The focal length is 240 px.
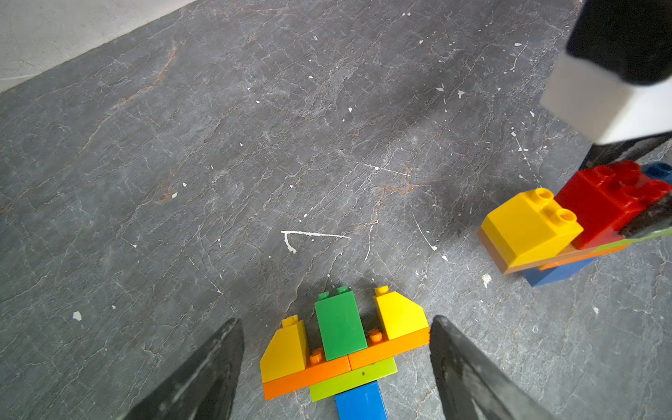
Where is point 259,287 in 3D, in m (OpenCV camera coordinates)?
(-0.068, 0.075, 0.216)

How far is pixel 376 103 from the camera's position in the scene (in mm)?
277

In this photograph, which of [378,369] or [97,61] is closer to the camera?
[378,369]

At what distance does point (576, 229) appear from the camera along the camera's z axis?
135 mm

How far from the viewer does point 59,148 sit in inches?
10.86

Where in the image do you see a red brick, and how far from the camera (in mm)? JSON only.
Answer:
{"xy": [604, 203], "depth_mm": 136}

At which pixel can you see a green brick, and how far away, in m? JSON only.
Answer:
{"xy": [340, 324], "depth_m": 0.174}

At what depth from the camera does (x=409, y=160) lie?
0.824 ft

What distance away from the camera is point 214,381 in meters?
0.077

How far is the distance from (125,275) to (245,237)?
0.383ft

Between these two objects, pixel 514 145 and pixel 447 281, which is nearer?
pixel 447 281

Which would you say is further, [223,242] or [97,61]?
[97,61]

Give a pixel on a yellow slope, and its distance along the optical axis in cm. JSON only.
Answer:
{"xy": [530, 225], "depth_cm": 14.2}

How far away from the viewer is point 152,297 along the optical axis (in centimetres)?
21.7

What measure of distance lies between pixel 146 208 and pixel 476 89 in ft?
1.277

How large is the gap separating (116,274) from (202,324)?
0.331 ft

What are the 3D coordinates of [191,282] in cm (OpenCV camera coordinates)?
(-13.4, 7.1, 22.0)

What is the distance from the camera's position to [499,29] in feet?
1.009

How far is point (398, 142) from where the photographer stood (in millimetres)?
259

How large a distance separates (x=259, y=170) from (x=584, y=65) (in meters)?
0.242
